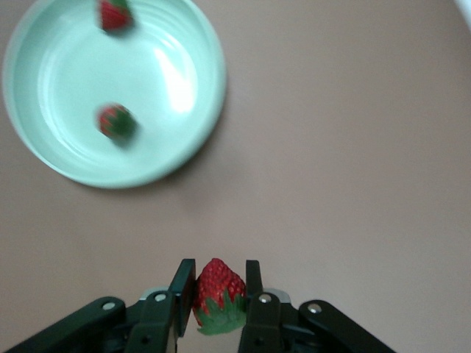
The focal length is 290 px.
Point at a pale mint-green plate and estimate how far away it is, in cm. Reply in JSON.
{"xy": [160, 68], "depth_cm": 28.1}
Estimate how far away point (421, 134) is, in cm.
27.8
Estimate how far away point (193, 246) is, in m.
0.274
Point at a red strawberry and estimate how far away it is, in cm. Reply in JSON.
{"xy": [116, 123], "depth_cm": 25.6}
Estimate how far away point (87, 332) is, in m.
0.096
